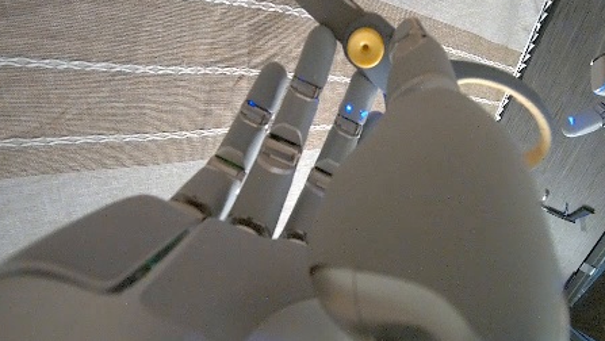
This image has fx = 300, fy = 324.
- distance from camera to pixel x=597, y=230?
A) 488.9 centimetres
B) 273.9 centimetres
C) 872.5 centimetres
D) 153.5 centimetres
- D) 153.5 centimetres
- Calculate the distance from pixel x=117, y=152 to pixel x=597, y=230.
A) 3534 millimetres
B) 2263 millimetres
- B) 2263 millimetres
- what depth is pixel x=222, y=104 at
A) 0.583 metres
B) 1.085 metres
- A) 0.583 metres
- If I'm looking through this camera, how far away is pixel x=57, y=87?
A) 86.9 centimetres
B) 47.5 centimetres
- B) 47.5 centimetres
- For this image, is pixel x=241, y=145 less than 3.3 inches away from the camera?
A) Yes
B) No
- B) No
